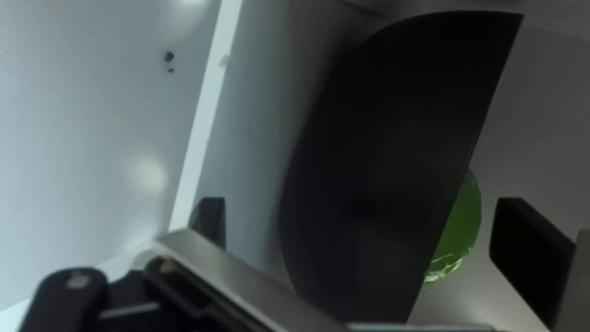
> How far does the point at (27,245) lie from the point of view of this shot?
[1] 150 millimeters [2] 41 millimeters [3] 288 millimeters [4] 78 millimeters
3
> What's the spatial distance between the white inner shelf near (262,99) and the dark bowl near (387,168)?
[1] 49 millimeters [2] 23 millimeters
1
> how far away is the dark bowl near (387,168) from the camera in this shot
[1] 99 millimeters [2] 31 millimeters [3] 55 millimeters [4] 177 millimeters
4
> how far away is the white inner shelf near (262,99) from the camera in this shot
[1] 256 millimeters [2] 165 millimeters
2
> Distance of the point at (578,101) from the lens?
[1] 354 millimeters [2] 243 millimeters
1
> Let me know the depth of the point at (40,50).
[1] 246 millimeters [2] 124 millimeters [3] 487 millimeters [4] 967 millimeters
1
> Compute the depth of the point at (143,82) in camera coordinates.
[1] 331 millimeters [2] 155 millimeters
1
